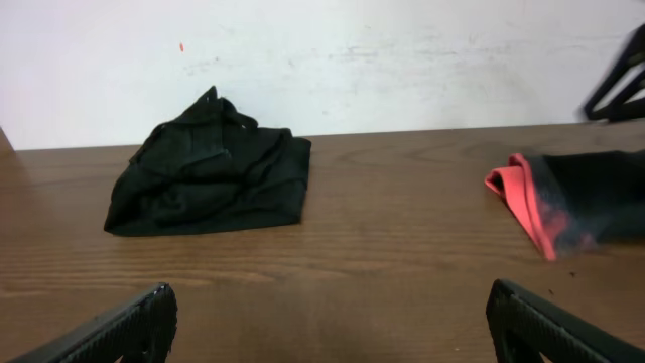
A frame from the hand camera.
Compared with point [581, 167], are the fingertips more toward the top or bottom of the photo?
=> bottom
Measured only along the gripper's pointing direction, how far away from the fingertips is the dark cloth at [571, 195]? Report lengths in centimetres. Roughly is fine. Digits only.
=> 26
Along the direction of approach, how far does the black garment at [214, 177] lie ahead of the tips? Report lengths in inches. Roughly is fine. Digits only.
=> 11
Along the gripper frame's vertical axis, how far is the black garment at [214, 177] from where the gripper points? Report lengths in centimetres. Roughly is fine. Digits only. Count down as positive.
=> 9
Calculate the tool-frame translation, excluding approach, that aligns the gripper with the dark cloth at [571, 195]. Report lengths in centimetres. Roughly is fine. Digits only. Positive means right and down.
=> 28, 11
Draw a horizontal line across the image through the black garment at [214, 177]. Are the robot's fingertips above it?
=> nope
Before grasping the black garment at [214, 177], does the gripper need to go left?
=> yep
